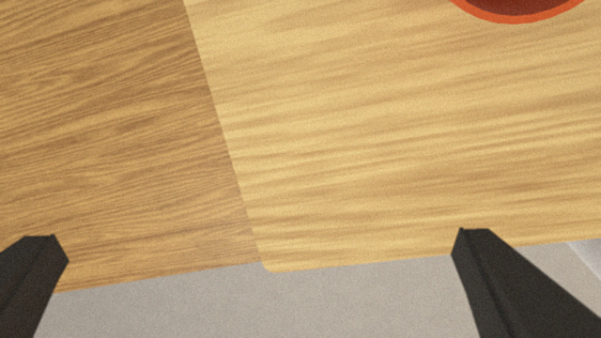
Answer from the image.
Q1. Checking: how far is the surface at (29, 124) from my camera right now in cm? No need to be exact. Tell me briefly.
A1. Somewhere near 30 cm.

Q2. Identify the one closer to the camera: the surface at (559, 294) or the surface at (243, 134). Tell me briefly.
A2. The surface at (559, 294), I think.

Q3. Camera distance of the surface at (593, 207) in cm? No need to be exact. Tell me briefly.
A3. Estimated at 27 cm.

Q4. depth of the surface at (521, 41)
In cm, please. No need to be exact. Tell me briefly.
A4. 23 cm from the camera.

